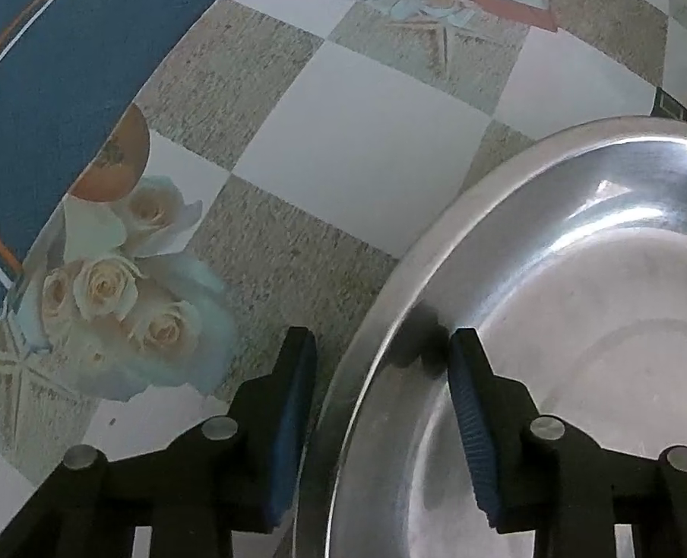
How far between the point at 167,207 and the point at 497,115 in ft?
0.380

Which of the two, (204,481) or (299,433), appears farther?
(299,433)

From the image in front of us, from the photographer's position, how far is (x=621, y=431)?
0.126 m

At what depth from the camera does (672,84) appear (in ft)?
0.520

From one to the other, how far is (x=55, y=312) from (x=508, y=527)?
0.139 m

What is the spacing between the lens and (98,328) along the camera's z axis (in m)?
0.131

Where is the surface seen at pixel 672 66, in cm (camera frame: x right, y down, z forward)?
(15.4, -9.5, 16.1)

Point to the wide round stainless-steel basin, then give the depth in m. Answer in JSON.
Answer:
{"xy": [646, 383], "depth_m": 0.128}

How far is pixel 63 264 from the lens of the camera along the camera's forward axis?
13.4 cm

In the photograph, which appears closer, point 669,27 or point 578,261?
point 578,261

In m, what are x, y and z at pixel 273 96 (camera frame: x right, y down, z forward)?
(-0.024, -0.061, 0.148)

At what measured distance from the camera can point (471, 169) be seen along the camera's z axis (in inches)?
5.71

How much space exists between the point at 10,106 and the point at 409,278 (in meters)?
0.172

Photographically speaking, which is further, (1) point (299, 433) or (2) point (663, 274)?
(2) point (663, 274)

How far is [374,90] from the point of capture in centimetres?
15.0

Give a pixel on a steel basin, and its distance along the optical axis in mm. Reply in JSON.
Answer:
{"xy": [646, 347], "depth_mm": 130}

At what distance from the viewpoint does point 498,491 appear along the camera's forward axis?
0.069 meters

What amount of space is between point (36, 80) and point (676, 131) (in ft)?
0.779

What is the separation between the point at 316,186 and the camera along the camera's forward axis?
14.2 cm
